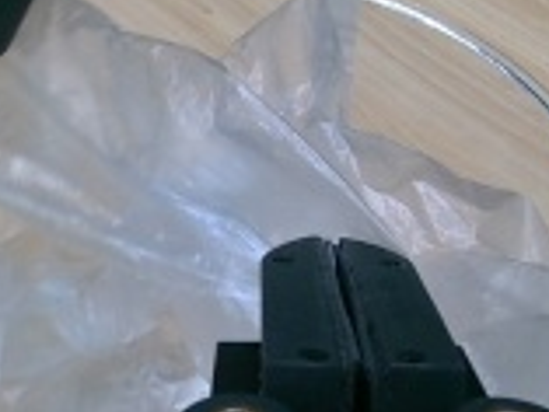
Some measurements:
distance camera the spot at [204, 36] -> 0.428 m from the camera.
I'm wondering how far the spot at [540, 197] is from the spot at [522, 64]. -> Straight line: 0.098 m.
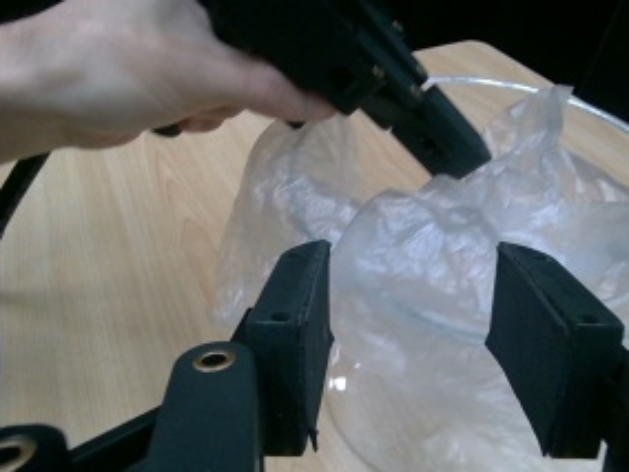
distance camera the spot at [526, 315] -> 0.081 m from the camera.
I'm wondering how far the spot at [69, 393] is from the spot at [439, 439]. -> Straight line: 0.223 m.
